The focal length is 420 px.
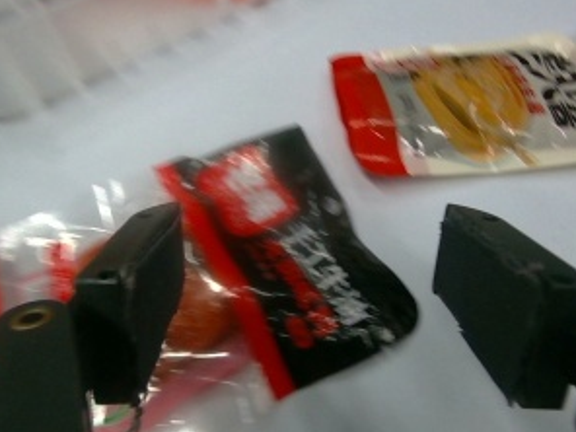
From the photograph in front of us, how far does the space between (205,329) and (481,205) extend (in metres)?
0.130

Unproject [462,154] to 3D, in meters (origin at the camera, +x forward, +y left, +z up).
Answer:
(0.193, -0.078, 0.028)

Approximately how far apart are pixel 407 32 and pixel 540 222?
146mm

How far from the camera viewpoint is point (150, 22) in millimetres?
240

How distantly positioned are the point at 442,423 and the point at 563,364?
83 mm

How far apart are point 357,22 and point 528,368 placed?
250 mm

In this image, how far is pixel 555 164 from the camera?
194 mm

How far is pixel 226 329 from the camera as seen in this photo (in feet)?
0.476

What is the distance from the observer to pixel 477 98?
0.202m

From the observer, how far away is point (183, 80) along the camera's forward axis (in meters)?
0.244

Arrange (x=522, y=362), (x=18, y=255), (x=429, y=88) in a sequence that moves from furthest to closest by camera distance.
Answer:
(x=429, y=88), (x=18, y=255), (x=522, y=362)

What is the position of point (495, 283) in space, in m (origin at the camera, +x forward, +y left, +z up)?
(0.079, -0.038, -0.012)

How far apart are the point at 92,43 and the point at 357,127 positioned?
0.151 m

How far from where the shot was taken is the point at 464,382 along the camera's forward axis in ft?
0.487

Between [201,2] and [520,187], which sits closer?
[520,187]

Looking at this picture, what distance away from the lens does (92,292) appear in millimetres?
65

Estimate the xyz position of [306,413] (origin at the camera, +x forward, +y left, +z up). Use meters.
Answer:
(0.144, -0.006, -0.067)

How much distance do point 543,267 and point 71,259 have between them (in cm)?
15.0

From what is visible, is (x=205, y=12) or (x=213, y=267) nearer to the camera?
(x=213, y=267)

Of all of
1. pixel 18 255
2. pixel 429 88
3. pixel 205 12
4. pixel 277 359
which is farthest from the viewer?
pixel 205 12

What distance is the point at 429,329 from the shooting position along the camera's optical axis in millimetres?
159

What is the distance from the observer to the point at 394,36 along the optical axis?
263mm

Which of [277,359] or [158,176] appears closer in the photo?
[277,359]
